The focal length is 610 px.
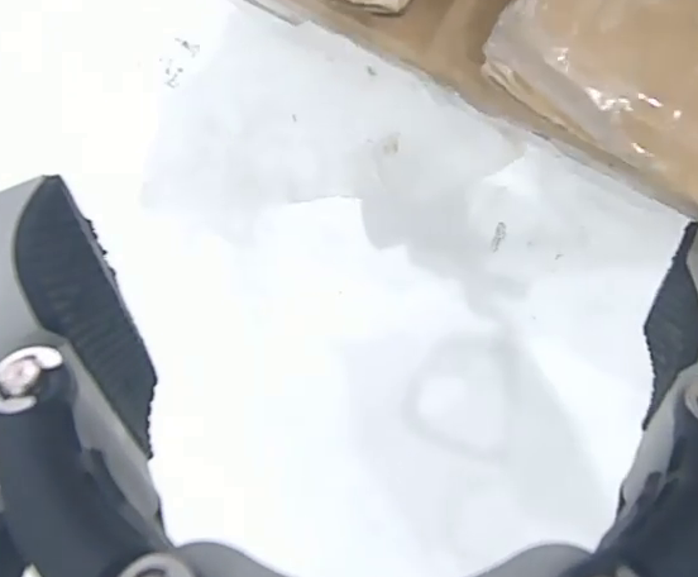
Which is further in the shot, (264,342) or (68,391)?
(264,342)

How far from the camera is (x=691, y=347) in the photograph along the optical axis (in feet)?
0.304

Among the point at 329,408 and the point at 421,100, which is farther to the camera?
the point at 329,408

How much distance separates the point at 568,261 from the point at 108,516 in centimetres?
22.9

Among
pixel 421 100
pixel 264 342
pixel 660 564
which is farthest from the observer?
pixel 264 342

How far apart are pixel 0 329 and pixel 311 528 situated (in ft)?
0.845

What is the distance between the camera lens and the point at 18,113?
0.985 ft

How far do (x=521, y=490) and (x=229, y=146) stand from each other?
211 millimetres

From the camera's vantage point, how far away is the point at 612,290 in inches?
10.31

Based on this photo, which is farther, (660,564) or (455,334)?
(455,334)

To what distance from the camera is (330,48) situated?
26.2 cm

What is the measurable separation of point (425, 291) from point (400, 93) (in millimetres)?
91

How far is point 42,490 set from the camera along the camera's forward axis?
74 millimetres

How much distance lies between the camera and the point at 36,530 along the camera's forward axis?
0.239 feet

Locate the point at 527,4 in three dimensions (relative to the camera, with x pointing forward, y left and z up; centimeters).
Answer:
(9.0, -2.9, 4.5)

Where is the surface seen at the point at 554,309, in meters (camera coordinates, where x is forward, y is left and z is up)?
(0.269, -0.092, -0.009)

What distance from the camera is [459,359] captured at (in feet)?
0.928

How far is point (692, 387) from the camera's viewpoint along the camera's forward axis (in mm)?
85

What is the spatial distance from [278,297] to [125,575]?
0.228m

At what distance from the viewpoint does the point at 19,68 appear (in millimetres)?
295

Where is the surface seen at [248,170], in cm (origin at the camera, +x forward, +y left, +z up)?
(28.3, 4.7, 5.6)

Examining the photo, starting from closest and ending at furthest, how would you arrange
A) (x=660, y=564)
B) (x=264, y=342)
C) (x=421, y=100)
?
1. (x=660, y=564)
2. (x=421, y=100)
3. (x=264, y=342)

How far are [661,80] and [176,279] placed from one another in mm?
254
